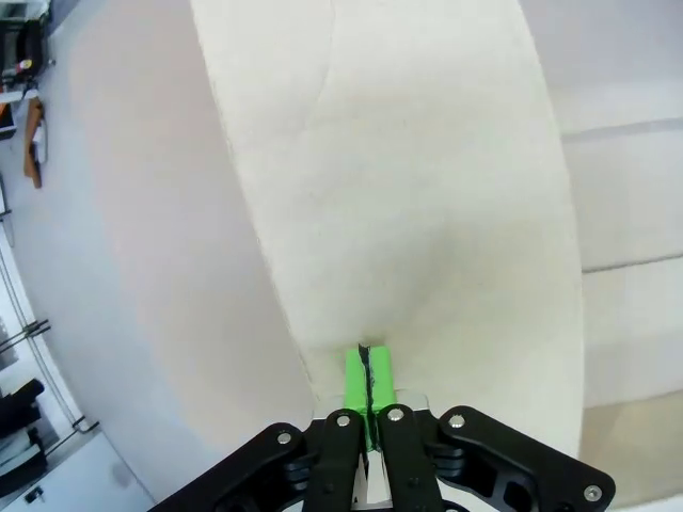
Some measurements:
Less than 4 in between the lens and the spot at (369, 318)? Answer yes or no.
no
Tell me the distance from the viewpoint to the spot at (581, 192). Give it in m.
0.223
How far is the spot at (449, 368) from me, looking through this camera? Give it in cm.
14.8
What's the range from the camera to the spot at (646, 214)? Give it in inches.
8.2
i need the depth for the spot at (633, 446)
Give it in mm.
216
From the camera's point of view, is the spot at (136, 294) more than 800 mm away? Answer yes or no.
no
